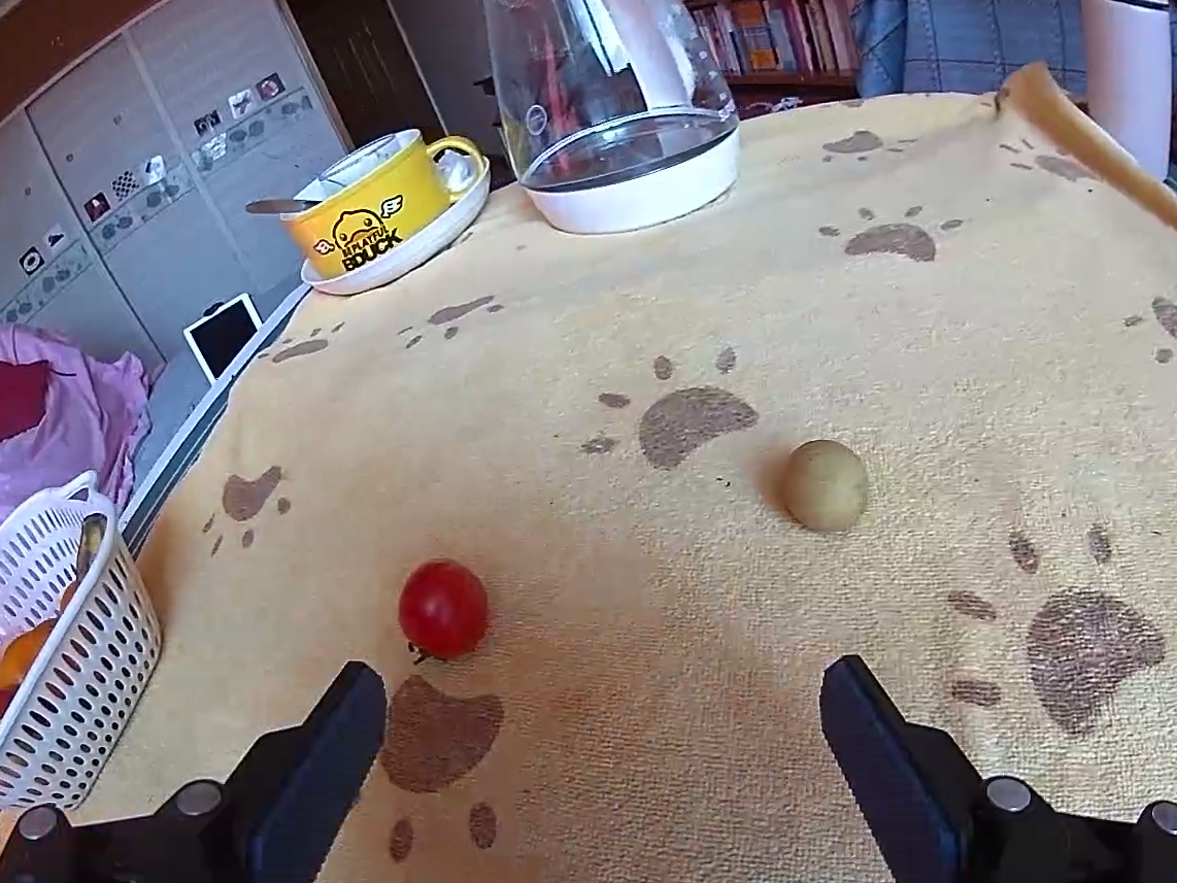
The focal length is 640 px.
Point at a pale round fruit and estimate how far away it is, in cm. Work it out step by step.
Pixel: (828, 485)
Opposite edges: (822, 439), (822, 534)
Span in pixels = 534 - 439 = 95 px
True span ≈ 2.7 cm
Distance from the camera = focal length * true span / span in pixels = 640 * 2.7 / 95 = 18.2 cm
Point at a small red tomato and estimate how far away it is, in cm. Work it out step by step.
Pixel: (444, 609)
Opposite edges: (443, 558), (443, 660)
Span in pixels = 660 - 558 = 102 px
True span ≈ 3.1 cm
Distance from the camera = focal length * true span / span in pixels = 640 * 3.1 / 102 = 19.5 cm
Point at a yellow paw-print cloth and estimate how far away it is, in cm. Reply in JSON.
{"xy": [815, 310], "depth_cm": 25.3}
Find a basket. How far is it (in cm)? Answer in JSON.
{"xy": [83, 650], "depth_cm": 18.4}
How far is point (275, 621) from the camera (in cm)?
23.4
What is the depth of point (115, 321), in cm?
273.0
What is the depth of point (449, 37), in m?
3.418
